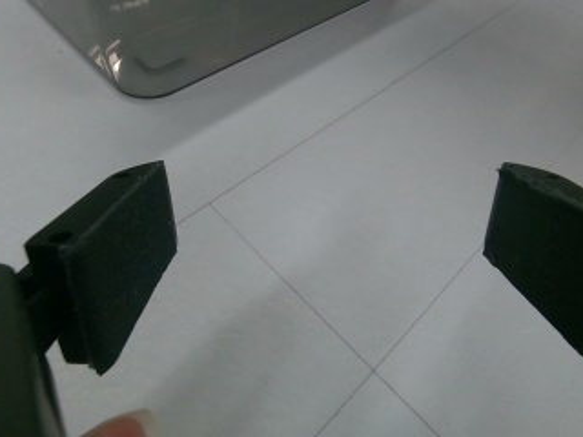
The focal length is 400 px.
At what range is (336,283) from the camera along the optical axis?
0.154m

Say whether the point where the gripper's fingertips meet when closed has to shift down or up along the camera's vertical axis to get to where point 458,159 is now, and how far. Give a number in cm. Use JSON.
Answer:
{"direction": "up", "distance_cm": 2.5}

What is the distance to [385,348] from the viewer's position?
142mm

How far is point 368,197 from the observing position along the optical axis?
0.179 meters

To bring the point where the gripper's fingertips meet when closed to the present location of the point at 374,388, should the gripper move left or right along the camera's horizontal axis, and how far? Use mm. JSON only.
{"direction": "right", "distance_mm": 20}

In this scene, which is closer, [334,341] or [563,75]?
[334,341]

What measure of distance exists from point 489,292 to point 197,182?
0.131m

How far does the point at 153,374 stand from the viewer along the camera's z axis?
13.1cm

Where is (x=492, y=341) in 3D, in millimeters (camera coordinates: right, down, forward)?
(76, 46, 146)

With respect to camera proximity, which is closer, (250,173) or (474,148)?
(250,173)

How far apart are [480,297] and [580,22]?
253 millimetres

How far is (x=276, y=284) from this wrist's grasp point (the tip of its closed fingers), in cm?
5.6

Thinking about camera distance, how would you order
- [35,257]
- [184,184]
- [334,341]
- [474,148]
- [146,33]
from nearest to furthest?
[35,257]
[334,341]
[184,184]
[474,148]
[146,33]

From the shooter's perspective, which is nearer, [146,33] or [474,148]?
[474,148]

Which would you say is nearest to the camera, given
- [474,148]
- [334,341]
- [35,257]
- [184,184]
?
[35,257]

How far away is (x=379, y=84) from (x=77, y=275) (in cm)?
19.6

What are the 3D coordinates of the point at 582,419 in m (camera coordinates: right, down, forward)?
(0.101, 0.070, 0.133)

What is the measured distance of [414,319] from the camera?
0.488ft

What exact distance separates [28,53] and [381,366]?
0.761 ft

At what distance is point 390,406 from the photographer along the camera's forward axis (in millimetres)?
131

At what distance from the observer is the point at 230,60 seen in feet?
0.718

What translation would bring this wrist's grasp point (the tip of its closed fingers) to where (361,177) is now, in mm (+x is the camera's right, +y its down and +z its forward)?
(25, -15, 77)

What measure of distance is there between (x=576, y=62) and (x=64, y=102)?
30.7 cm

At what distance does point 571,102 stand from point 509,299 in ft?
0.487

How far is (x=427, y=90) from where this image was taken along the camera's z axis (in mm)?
224

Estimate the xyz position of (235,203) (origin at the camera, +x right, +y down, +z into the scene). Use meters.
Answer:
(-0.024, -0.007, 0.171)

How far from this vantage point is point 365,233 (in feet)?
0.551
